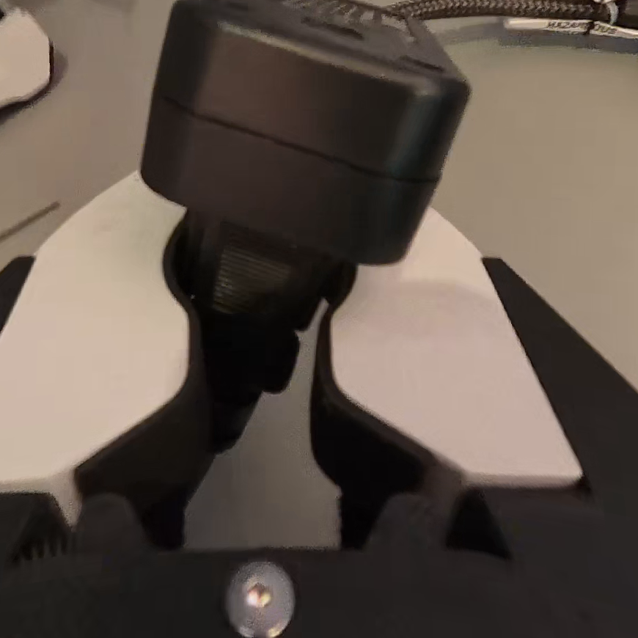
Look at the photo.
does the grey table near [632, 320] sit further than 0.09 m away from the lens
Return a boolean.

true

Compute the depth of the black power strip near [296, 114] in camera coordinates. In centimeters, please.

6.3 cm

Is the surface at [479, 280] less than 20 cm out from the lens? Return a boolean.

true

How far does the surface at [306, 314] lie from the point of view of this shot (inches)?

3.7 in

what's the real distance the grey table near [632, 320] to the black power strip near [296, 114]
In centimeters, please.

16.3 cm

